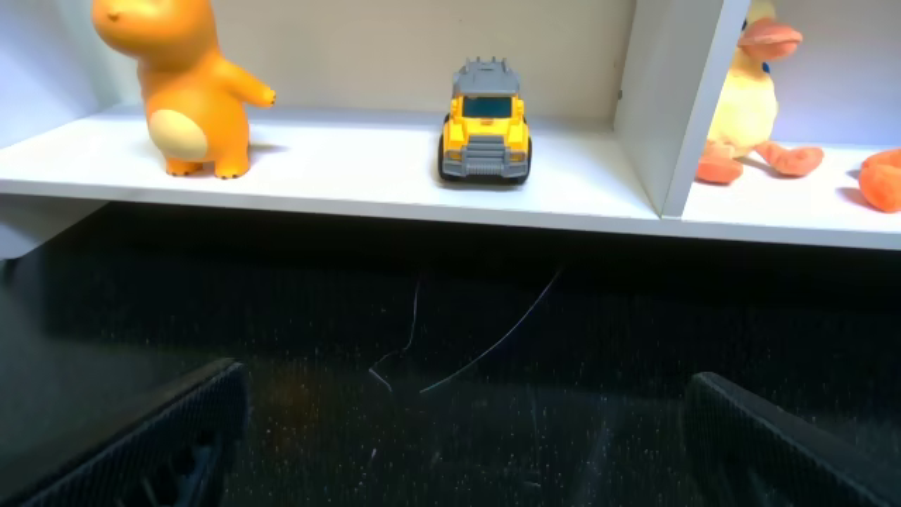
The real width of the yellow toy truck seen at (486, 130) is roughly 5.2 centimetres.
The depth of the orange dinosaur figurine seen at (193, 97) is 29.7 centimetres.
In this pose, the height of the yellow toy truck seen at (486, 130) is 6.9 centimetres.
